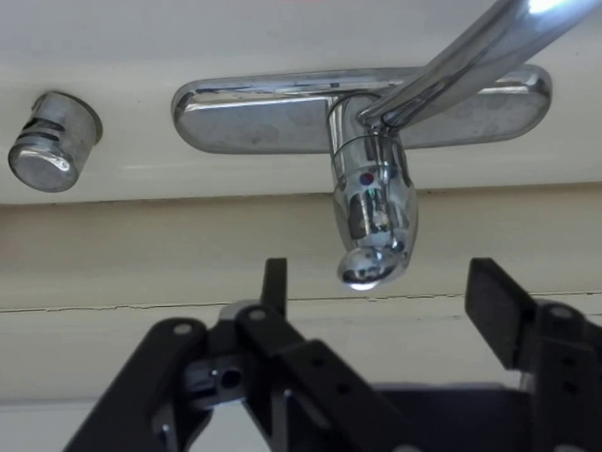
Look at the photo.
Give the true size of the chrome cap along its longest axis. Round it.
7 centimetres
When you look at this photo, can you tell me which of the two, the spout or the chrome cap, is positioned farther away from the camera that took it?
the chrome cap
